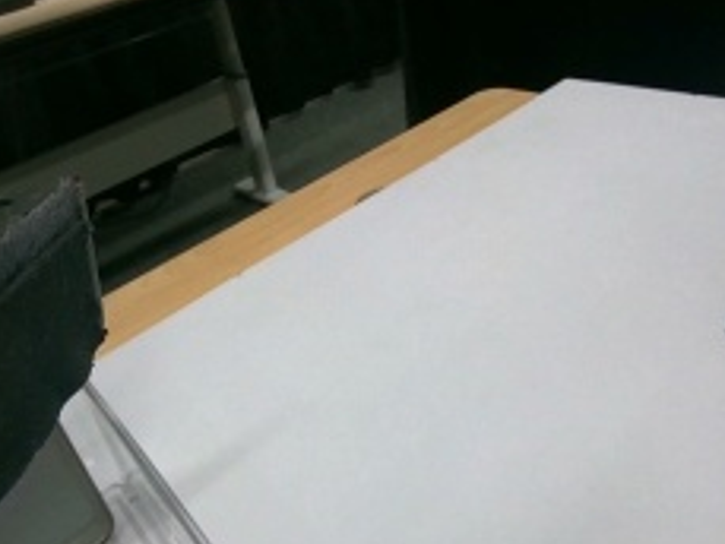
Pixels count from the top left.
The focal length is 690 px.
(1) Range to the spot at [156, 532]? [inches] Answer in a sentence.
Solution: Seen from the camera, the spot at [156, 532] lies at a depth of 12.0 in.
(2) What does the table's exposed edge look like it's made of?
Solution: It looks like wood or a wood-effect laminate.
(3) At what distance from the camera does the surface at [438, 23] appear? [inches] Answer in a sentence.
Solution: In this image, the depth of the surface at [438, 23] is roughly 60.8 in.
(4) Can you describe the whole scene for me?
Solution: A large, plain white surface covers most of a tabletop, leaving a strip of the table showing along one side. At the left edge are a dark, rough-edged piece and some clear, plastic-looking parts. Behind the table, the background is dim, with a pale table or desk leg standing on the floor.
